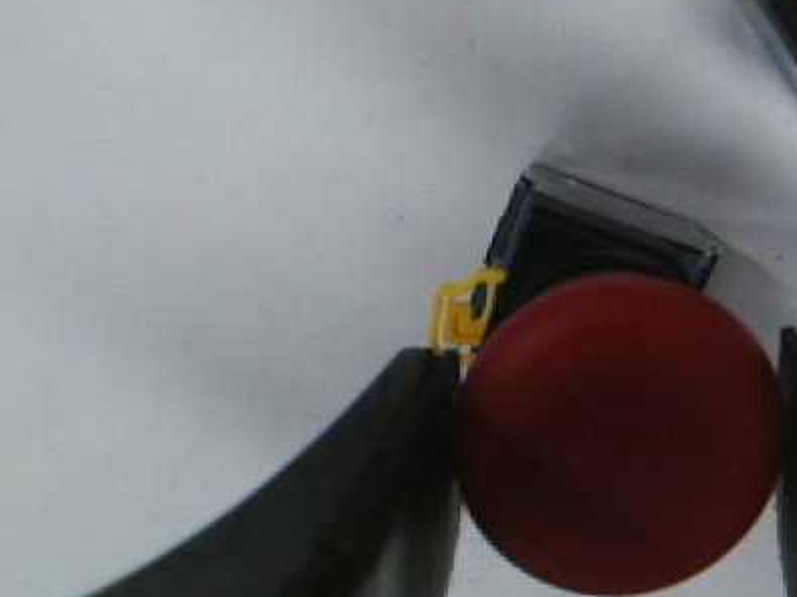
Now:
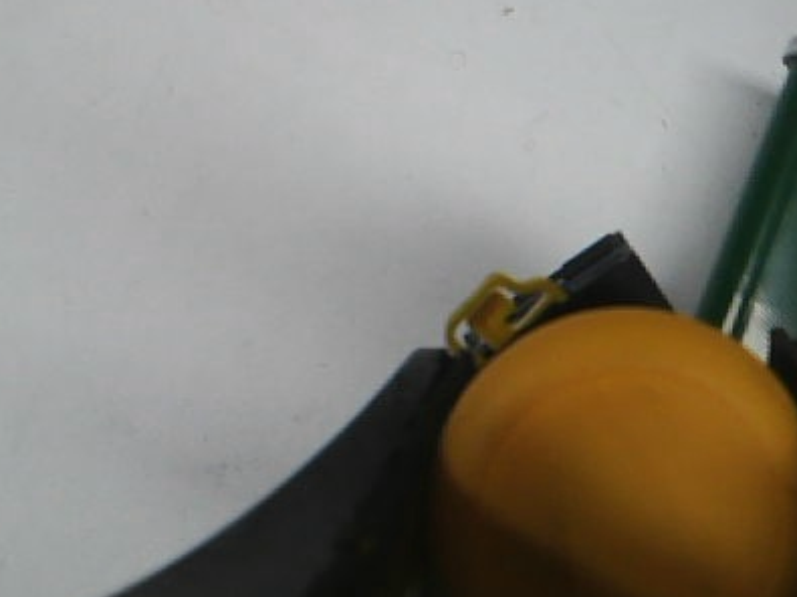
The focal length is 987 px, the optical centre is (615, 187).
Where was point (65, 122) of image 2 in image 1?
[322, 56]
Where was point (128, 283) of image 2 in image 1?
[366, 309]
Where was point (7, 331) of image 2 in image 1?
[190, 333]
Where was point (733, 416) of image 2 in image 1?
moved
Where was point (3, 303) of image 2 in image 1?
[191, 294]
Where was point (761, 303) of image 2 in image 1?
out of view
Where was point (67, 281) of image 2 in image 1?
[284, 285]
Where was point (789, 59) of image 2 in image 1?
out of view
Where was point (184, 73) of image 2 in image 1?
[507, 26]
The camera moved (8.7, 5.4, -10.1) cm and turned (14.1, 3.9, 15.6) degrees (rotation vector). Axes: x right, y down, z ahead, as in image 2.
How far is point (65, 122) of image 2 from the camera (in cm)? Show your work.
In image 1: (322, 56)
Lens distortion: small
With the camera's turn undone = (322, 56) rotated by (-14.1, -3.9, -15.6) degrees = (253, 393)
Disparity in y = 393 − 122 = 271 px
Pixels from centre = 393 − 187 = 206 px
Depth = (focal length × move down − pixels from centre × move ahead) / disparity = (987 × 5.4 − 206 × (-10.1)) / 271 = (5329.8 − (-2080.6)) / 271 = 7410.4 / 271 = 27.3 cm
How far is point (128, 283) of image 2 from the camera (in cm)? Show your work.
In image 1: (366, 309)
Lens distortion: small
With the camera's turn undone = (366, 309) rotated by (-14.1, -3.9, -15.6) degrees = (354, 651)
Disparity in y = 651 − 283 = 368 px
Pixels from centre = 651 − 187 = 464 px
Depth = (focal length × move down − pixels from centre × move ahead) / disparity = (987 × 5.4 − 464 × (-10.1)) / 368 = (5329.8 − (-4686.4)) / 368 = 10016.2 / 368 = 27.2 cm
